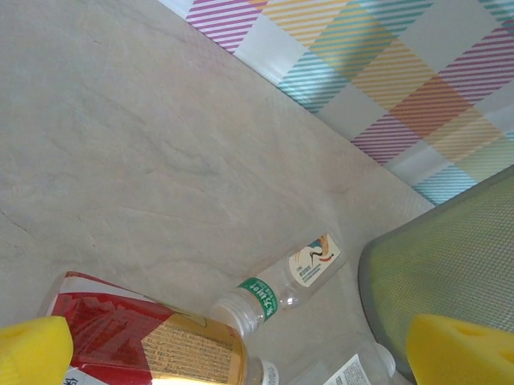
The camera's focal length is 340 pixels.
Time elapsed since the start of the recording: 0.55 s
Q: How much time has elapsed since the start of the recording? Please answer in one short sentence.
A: The elapsed time is 0.55 s.
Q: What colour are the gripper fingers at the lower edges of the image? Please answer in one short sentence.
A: The gripper fingers are yellow.
Q: Along the gripper's pointing direction, how far is the fingertip plane from the red-labelled bottle near <146, 351>?
A: Something like 8.0 cm.
Q: Aligning with the red-labelled bottle near <146, 351>. Lateral correction? Vertical correction?
A: Move the gripper 5.6 cm to the left and 10.0 cm down.
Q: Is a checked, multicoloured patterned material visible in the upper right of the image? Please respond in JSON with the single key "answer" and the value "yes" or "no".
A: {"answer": "yes"}
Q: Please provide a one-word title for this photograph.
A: Bottles
